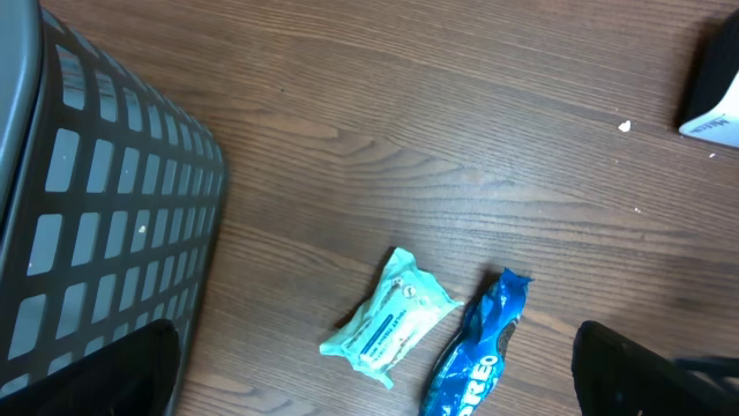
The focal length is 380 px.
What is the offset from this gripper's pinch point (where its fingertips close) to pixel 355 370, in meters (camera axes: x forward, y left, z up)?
(0.298, 0.017, -0.136)

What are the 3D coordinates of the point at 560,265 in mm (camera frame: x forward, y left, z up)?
(384, -194, -58)

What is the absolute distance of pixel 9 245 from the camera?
144 millimetres

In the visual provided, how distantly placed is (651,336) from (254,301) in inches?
16.31

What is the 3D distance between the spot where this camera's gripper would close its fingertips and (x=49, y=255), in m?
0.160

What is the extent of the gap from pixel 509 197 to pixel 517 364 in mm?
174

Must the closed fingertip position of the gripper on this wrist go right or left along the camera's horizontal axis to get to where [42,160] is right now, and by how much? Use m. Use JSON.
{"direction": "left", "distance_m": 0.133}

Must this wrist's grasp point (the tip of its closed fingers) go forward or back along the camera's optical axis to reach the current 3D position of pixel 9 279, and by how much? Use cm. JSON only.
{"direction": "forward", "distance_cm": 5.2}

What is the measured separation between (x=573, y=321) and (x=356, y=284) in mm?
228

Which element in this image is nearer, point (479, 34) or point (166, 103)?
point (166, 103)

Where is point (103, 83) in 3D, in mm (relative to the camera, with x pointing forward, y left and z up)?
(185, 134, 63)

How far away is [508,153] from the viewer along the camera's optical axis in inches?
15.13

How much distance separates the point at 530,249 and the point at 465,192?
88 millimetres

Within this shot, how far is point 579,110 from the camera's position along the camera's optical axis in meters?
0.381

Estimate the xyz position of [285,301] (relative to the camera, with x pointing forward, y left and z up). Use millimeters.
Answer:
(395, 91, -97)

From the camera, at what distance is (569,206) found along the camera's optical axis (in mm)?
383

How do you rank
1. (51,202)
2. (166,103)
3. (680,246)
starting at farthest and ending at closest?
(680,246), (166,103), (51,202)

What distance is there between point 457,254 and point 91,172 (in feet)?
1.026

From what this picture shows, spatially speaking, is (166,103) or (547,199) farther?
(547,199)

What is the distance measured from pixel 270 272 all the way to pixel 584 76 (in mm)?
383

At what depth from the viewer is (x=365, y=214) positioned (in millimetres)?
391

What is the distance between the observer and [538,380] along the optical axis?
0.387m

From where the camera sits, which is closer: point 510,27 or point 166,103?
point 166,103

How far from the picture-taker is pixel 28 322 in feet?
0.533

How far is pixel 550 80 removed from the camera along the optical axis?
1.253ft

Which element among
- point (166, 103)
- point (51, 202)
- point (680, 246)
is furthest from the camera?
point (680, 246)

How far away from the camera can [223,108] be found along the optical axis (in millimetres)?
394
